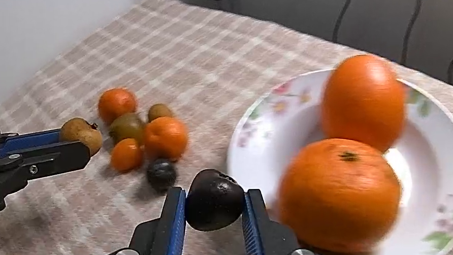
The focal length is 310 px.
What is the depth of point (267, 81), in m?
0.312
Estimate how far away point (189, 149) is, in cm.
26.7
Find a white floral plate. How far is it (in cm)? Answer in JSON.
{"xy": [447, 194], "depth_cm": 16.1}
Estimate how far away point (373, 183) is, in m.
0.137
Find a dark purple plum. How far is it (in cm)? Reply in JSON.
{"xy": [215, 206], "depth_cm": 11.5}
